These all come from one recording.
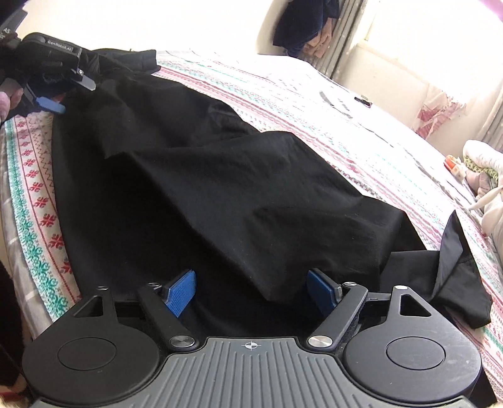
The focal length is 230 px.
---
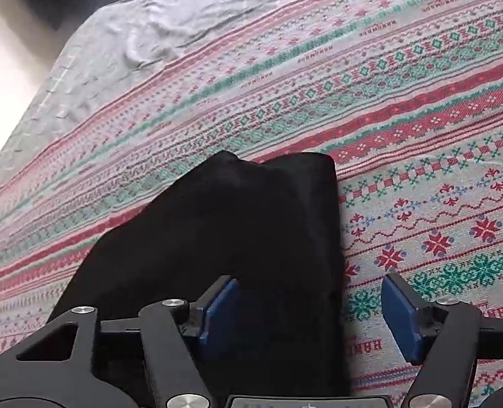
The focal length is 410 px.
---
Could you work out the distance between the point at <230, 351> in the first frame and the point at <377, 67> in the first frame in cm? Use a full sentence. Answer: The vector from the point at <230, 351> in the first frame to the point at <377, 67> in the first frame has a length of 259.4 centimetres.
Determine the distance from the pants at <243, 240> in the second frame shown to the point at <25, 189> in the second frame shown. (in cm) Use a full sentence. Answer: Taking depth into account, the pants at <243, 240> in the second frame shown and the point at <25, 189> in the second frame shown are 60.5 centimetres apart.
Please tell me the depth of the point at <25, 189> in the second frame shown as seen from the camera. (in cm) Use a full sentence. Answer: The distance from the camera to the point at <25, 189> in the second frame shown comes out to 68.7 centimetres.
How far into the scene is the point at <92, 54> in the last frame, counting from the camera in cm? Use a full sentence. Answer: The distance between the lens and the point at <92, 54> in the last frame is 110.8 centimetres.
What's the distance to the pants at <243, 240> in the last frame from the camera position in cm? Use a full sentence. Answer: The pants at <243, 240> in the last frame has a depth from the camera of 25.1 centimetres.
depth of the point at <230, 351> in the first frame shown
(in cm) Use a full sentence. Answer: The point at <230, 351> in the first frame shown lies at roughly 5.2 centimetres from the camera.
